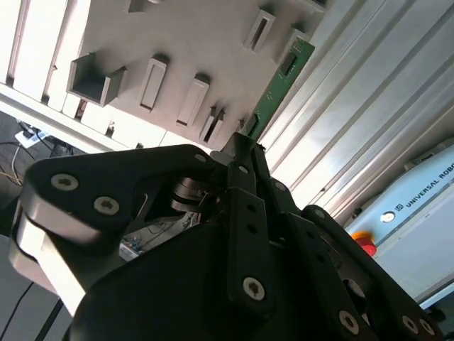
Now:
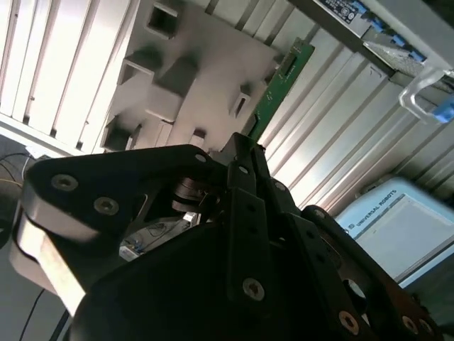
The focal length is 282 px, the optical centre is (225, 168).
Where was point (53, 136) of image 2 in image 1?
[10, 85]
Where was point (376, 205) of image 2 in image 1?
[435, 179]
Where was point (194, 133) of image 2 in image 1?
[195, 77]
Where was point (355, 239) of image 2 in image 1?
[402, 224]
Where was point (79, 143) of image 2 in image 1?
[45, 96]
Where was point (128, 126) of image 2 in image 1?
[107, 67]
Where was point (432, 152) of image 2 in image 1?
out of view
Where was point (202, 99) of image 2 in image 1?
[207, 27]
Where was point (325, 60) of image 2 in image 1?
out of view
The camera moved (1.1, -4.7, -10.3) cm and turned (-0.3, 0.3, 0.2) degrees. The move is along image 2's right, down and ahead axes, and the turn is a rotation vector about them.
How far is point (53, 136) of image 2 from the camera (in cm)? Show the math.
Match in image 1: (10, 85)
Lens distortion: small
With the camera's turn undone = (10, 85) rotated by (0.3, -0.3, -0.2) degrees = (7, 84)
Parallax in y = 84 - 136 = -52 px
Pixels from centre = 84 - 168 = -84 px
Depth = (focal length · move down - pixels from centre · move ahead) / parallax = (282 · (-4.7) - (-84) · (-10.3)) / (-52) = (-1325.4 - 865.2) / (-52) = -2190.6 / (-52) = 42.1 cm
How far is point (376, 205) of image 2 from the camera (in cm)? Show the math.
Match in image 1: (435, 179)
Lens distortion: small
With the camera's turn undone = (435, 179) rotated by (0.3, -0.3, -0.2) degrees = (433, 177)
Parallax in x = 433 - 376 = 57 px
Pixels from centre = 433 - 225 = 208 px
Depth = (focal length · move right - pixels from centre · move ahead) / parallax = (282 · 1.1 - 208 · (-10.3)) / 57 = (310.2 - (-2142.4)) / 57 = 2452.6 / 57 = 43.0 cm
